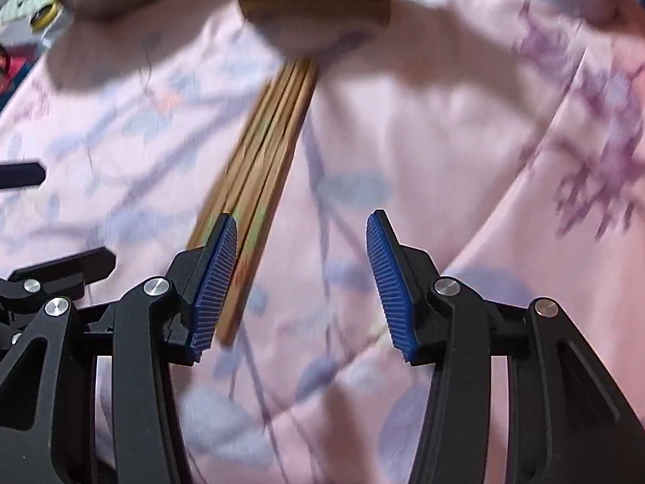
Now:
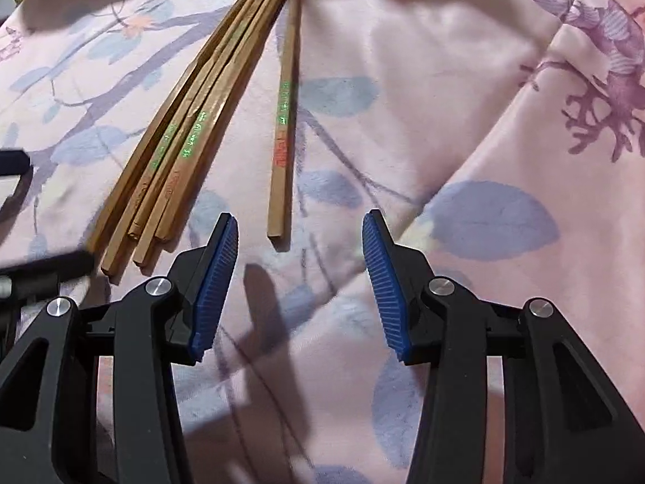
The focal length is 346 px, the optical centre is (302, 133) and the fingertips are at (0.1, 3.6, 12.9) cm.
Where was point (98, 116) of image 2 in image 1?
[140, 198]
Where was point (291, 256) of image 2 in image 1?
[317, 332]
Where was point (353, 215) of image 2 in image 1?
[368, 300]
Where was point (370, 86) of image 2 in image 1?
[385, 181]
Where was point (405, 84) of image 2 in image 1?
[416, 179]
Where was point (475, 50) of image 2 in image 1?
[480, 137]
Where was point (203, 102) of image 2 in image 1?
[239, 194]
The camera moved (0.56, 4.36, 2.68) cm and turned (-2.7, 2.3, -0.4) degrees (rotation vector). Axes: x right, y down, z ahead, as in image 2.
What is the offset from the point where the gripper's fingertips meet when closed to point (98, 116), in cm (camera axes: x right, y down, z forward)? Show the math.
Same point in image 1: (140, 198)
Lens distortion: too large to triangulate
Depth by eye ≈ 18.5 cm
Right of the camera ≈ -12.5 cm
Down from the camera ≈ -1.0 cm
From the fingertips = (right, down, depth) − fingertips = (-12.5, -1.0, 18.5) − (0.1, 3.6, 12.9) = (-12.6, -4.6, 5.6) cm
If I closed now, would that point be between the fingertips? no
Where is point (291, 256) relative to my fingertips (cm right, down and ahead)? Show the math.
Same point in image 1: (317, 332)
Lens distortion: too large to triangulate
Depth by eye ≈ 12.9 cm
Right of the camera ≈ -0.4 cm
Down from the camera ≈ 4.8 cm
From the fingertips = (right, down, depth) − fingertips = (-0.4, 4.8, 12.9) − (0.1, 3.6, 12.9) = (-0.5, 1.2, 0.0) cm
If I closed now, would that point be between the fingertips? maybe
